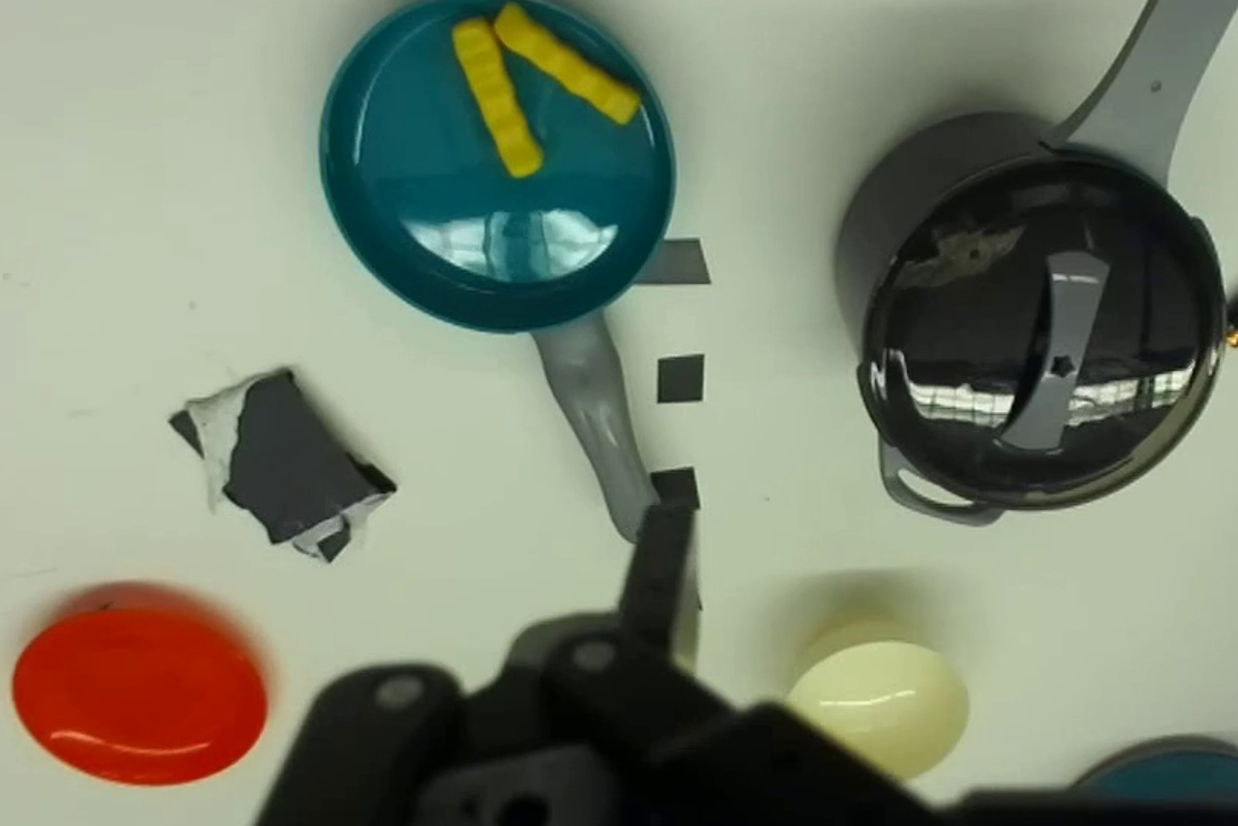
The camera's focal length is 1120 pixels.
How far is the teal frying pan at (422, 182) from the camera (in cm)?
39.0
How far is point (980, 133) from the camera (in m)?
0.38
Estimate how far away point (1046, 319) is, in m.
0.34
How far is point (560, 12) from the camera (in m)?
0.35
